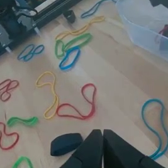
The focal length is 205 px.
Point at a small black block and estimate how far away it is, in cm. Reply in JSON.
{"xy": [65, 144], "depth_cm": 30.5}
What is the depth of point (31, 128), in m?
0.38
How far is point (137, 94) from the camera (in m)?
0.33
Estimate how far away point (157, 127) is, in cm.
28.1
